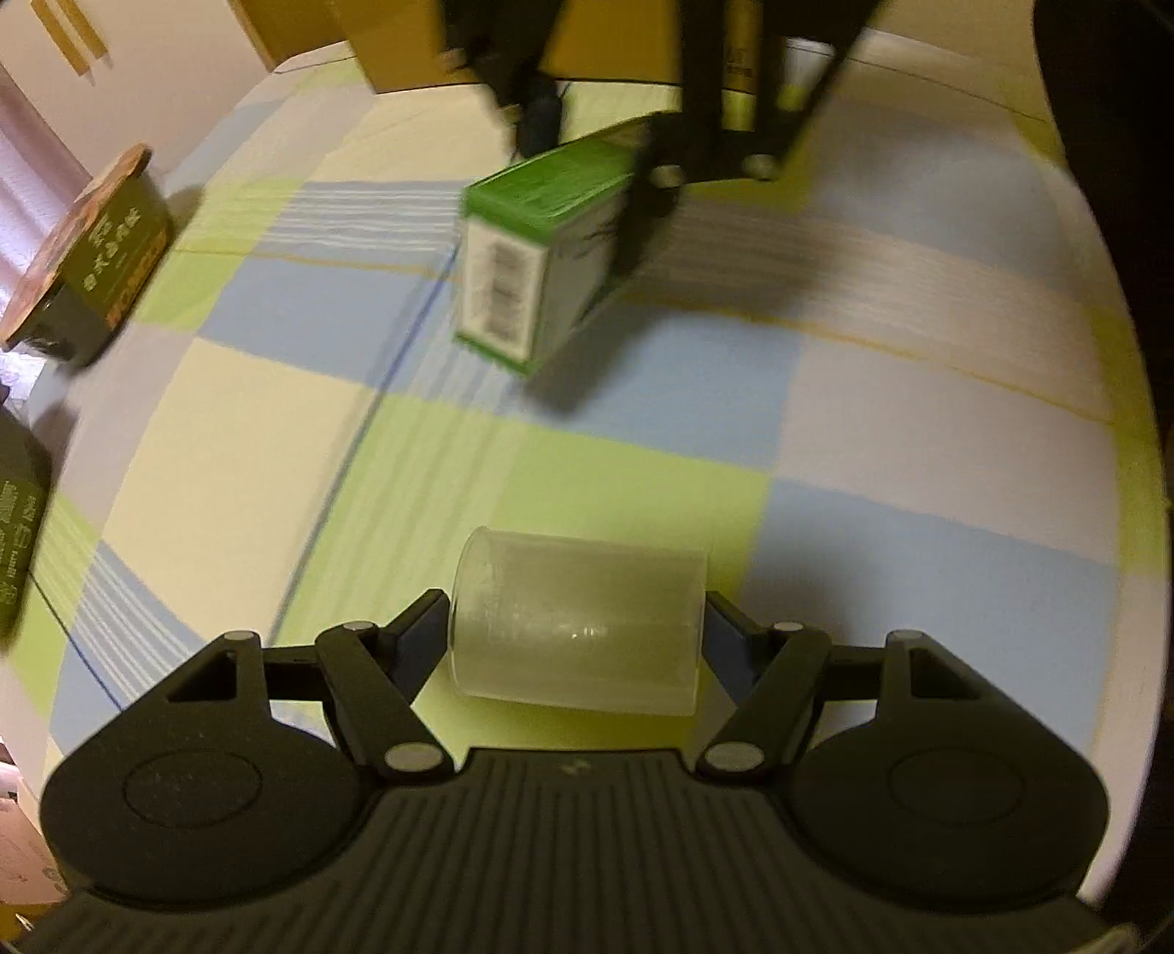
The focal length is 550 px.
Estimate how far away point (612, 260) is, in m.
0.171
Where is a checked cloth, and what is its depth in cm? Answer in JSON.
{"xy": [916, 456], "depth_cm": 18.1}
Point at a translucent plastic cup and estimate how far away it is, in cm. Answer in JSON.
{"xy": [579, 624], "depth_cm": 13.9}
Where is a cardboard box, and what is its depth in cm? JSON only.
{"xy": [412, 52], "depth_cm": 32.9}
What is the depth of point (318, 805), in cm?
4.7
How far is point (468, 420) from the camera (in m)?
0.225
